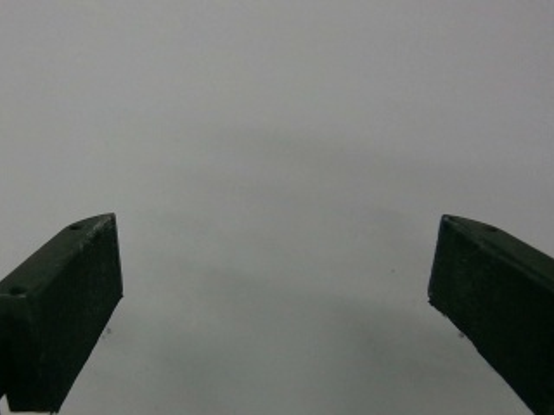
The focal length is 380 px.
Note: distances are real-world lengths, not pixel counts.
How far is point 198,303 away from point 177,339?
0.013m

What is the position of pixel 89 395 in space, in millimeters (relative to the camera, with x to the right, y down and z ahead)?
(-55, 55, 104)

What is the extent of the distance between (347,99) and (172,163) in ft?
0.284

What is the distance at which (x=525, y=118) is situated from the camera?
17.8cm

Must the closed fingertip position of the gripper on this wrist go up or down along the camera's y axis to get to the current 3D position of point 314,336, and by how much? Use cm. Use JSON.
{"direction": "down", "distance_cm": 3.4}

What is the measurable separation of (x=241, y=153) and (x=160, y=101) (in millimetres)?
51

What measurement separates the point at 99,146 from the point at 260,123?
7.1cm

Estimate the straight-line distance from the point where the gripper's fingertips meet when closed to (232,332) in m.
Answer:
0.035

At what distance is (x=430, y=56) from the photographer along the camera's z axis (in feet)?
0.660

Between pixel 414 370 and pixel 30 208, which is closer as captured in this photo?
pixel 414 370

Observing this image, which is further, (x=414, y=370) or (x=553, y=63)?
(x=553, y=63)

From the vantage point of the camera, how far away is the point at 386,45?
0.672 ft

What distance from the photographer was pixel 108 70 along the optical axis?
184mm

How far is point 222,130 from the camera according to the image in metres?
0.165

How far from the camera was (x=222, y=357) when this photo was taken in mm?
113

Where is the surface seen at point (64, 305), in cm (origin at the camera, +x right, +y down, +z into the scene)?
(-3.8, 1.8, 6.5)

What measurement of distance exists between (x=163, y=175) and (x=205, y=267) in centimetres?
4.5

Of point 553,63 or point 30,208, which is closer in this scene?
point 30,208

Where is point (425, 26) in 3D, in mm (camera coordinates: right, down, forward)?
(82, -101, 216)

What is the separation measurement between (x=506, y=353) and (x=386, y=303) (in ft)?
0.173

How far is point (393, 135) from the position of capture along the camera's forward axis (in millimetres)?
168

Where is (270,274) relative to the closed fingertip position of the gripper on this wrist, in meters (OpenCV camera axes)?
(0.000, 0.016, 0.016)

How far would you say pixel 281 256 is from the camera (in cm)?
13.3

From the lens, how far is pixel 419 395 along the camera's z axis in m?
0.111

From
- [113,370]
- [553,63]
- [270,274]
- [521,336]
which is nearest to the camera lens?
[521,336]

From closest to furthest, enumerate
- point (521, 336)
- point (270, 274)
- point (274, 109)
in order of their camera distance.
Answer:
point (521, 336)
point (270, 274)
point (274, 109)

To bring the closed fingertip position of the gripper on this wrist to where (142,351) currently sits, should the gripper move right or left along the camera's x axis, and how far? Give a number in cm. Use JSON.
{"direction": "left", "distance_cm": 3.9}
